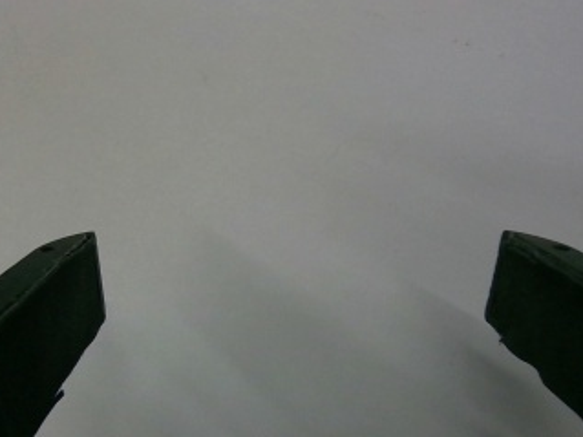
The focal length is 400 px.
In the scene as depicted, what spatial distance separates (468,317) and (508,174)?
0.187 feet

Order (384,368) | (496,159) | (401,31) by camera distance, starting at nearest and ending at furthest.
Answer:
1. (384,368)
2. (496,159)
3. (401,31)

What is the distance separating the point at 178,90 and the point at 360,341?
0.144 m

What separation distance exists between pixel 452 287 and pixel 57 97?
205 mm

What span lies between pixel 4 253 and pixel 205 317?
97mm

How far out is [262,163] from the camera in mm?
167

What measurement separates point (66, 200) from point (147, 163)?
0.125 feet

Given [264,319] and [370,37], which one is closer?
[264,319]

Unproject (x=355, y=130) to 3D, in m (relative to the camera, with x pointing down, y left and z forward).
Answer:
(-0.037, -0.026, 0.170)

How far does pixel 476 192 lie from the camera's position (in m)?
0.150

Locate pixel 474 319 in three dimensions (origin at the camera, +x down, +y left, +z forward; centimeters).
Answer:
(3.2, -5.7, 13.0)

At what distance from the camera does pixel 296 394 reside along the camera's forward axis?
0.125 meters

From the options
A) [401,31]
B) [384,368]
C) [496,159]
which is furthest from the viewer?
[401,31]

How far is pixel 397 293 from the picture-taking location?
136 mm

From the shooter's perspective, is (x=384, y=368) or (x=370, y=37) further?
(x=370, y=37)

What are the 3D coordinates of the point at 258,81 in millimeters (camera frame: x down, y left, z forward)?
(-66, 16, 190)

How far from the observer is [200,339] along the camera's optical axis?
0.447 feet

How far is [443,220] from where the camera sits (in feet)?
0.480

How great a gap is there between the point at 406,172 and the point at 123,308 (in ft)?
0.391

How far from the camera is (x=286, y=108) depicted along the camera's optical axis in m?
0.180

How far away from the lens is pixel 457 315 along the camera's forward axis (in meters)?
0.131

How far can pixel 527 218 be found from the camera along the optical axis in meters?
0.143

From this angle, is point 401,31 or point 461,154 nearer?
point 461,154
